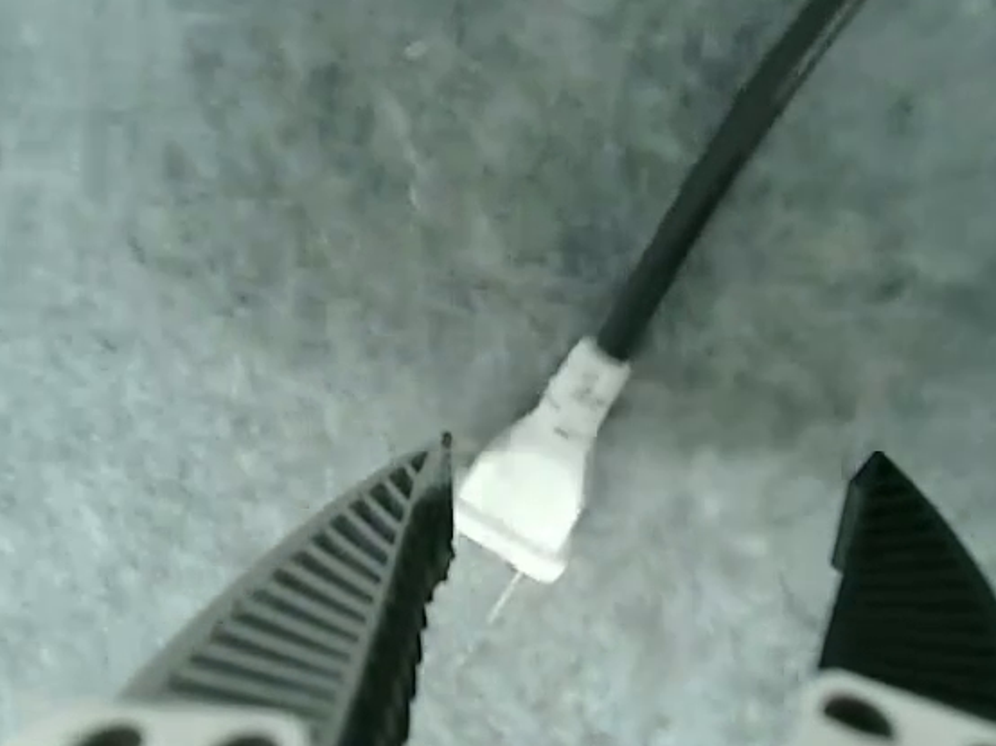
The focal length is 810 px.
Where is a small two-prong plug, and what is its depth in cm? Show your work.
Location: (525, 488)
Edge pixels: (500, 556), (565, 360)
Span in the image = sqrt((565 - 500)^2 + (556 - 360)^2) = 206 px
True span ≈ 3.5 cm
Depth = focal length * true span / span in the image = 810 * 3.5 / 206 = 13.8 cm
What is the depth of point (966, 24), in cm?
10.5
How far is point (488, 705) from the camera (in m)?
0.171
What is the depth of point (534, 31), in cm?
12.1
